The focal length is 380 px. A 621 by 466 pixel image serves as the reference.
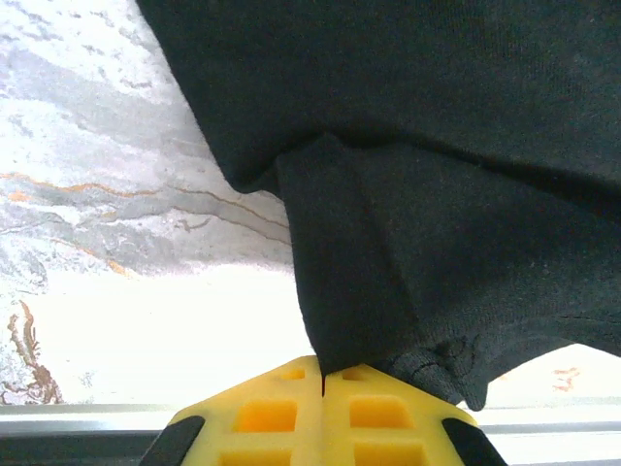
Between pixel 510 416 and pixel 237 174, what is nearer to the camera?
pixel 237 174

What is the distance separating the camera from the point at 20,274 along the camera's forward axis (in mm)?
111

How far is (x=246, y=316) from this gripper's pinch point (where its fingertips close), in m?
0.045

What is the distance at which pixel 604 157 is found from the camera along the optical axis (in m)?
0.116

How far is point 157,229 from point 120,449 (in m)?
0.093

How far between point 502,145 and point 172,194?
9.6cm

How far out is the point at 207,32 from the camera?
0.090 metres

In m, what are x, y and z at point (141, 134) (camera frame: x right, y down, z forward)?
(-0.046, -0.026, 0.101)

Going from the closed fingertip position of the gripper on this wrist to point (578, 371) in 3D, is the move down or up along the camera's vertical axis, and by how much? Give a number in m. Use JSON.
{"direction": "down", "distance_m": 0.027}

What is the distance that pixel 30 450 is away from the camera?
0.449ft

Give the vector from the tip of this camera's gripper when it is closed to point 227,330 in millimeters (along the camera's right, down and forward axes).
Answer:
(-31, -2, 38)

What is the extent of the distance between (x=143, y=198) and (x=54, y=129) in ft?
0.088

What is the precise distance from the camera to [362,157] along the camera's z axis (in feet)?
0.341

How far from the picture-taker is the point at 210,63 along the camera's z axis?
9.4 cm

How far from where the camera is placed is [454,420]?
0.202ft

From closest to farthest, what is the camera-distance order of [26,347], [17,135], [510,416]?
[17,135], [26,347], [510,416]

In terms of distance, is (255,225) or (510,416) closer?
(255,225)

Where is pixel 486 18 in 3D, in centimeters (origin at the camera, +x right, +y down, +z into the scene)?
(4.4, -5.5, 9.7)

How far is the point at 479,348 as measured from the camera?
5.36 inches

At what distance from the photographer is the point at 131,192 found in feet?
0.349

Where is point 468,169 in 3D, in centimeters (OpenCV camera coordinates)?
(4.4, -1.8, 10.9)

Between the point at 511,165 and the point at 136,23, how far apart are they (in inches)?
4.25

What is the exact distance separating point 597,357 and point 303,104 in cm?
17.1

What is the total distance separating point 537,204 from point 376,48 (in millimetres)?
64

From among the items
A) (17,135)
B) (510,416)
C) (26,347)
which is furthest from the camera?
(510,416)

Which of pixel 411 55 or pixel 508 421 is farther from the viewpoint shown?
pixel 508 421

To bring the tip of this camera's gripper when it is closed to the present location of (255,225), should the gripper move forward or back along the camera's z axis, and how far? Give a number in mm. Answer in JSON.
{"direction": "forward", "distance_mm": 24}
